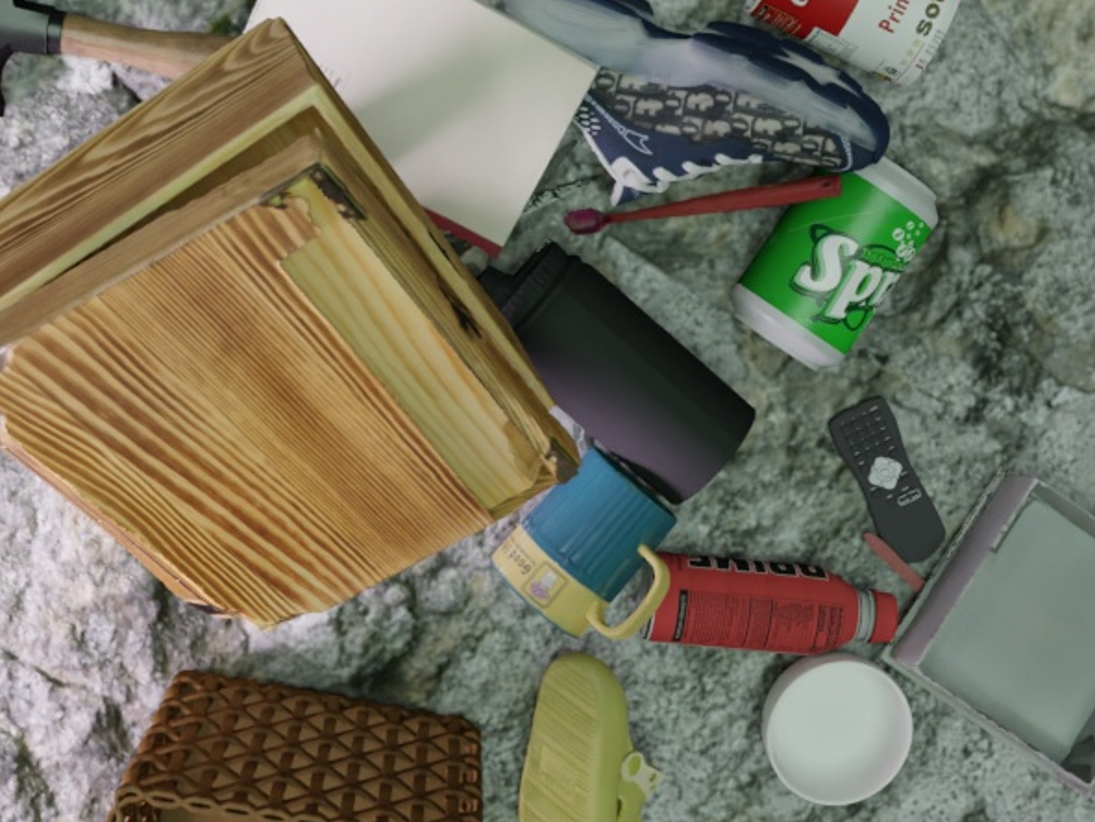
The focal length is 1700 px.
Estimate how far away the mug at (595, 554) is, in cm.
114.3
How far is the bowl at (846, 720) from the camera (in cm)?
120.0
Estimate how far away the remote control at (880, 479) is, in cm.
119.9
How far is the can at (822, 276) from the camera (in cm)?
113.3
